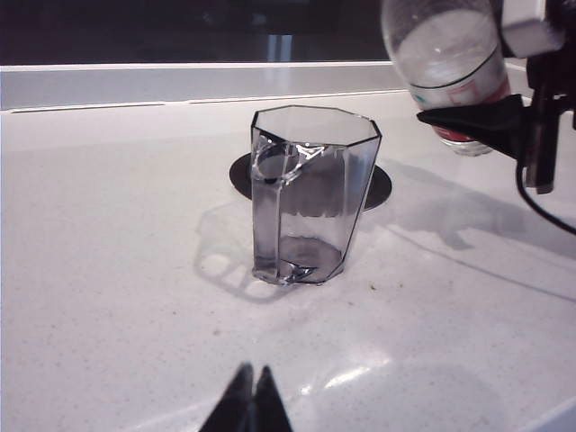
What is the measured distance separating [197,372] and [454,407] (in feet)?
0.431

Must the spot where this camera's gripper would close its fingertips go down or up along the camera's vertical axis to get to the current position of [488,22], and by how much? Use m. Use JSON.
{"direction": "up", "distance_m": 0.156}

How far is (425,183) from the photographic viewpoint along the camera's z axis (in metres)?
0.445

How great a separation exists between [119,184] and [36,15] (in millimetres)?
344

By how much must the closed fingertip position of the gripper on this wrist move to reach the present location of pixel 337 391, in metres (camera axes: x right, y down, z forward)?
(0.031, 0.051, 0.115)

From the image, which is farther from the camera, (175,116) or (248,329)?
(175,116)

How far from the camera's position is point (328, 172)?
22.4cm

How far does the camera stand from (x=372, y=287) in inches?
11.12

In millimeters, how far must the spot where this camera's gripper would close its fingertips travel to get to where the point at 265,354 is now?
137

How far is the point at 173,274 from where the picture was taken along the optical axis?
0.914 ft

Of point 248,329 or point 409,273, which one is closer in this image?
point 248,329

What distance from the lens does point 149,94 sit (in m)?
0.633

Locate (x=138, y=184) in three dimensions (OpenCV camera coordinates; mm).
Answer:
(-151, -31, 391)

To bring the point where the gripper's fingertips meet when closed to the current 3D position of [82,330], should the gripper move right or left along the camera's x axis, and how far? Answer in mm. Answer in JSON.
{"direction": "left", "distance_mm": 111}

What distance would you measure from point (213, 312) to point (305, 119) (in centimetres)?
14.3

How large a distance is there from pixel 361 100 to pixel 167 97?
1.108ft

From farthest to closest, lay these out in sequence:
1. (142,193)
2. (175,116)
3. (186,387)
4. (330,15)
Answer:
(330,15) → (175,116) → (142,193) → (186,387)

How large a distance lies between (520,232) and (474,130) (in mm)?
124

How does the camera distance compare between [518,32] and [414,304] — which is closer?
[518,32]

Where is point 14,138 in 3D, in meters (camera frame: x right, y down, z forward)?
(-0.323, -0.091, 0.471)

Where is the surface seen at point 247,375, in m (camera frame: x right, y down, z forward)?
(-0.025, 0.083, 0.213)

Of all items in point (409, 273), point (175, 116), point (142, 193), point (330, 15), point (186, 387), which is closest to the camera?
point (186, 387)

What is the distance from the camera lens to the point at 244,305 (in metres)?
0.258

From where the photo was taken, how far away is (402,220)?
37.0cm

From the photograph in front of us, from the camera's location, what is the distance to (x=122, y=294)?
259 mm

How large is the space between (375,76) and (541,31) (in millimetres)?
592

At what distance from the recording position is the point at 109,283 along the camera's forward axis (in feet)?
0.875
